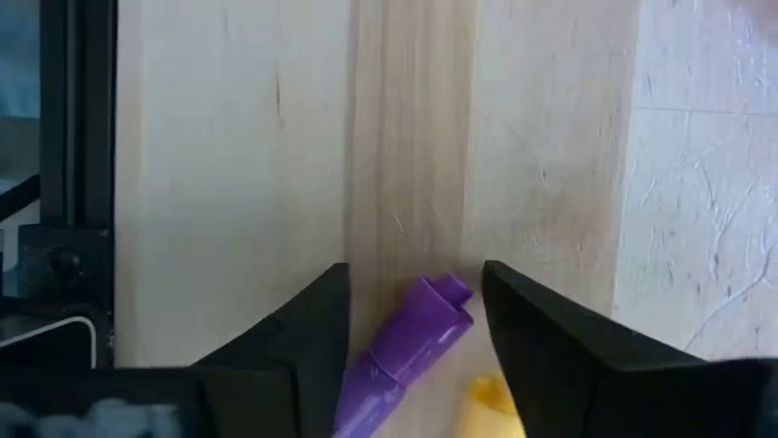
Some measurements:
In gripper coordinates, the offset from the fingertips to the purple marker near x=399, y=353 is 8 mm left, 10 mm down and 15 mm back.
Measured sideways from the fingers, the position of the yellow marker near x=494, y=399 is 18 mm right.
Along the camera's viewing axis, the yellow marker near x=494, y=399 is 104 mm out.
